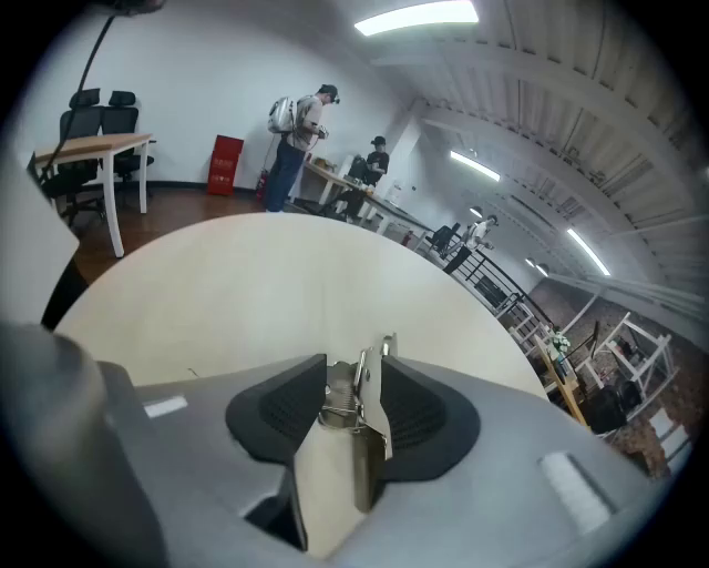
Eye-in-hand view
> Does point <304, 165> lie beyond 3 metres of the camera? Reply YES or NO.
NO
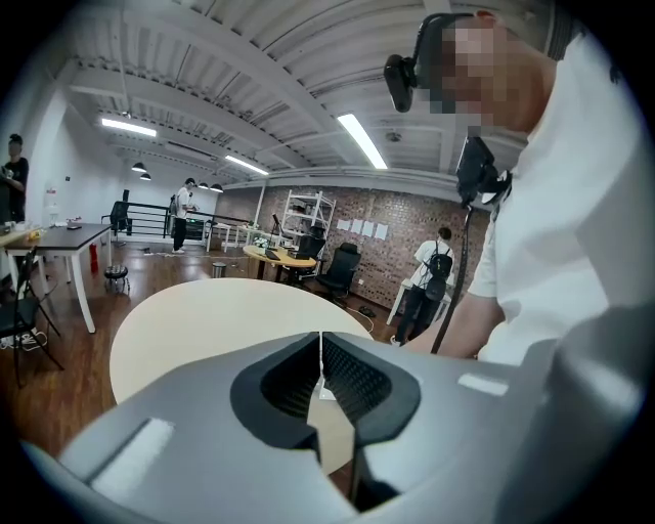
> Does point <228, 147> lie beyond 5.7 metres of the camera? Reply YES or NO.
NO
